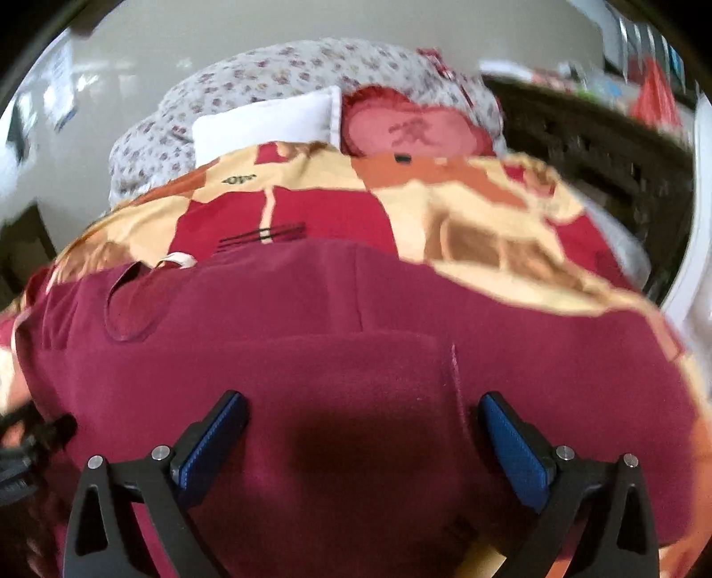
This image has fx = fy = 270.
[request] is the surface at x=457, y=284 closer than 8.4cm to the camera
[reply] No.
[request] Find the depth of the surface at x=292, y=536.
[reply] 7.4cm.
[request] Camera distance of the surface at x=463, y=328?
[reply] 13.5cm.
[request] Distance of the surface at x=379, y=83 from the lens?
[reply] 57.5cm.
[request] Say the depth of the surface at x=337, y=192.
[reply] 30.9cm.
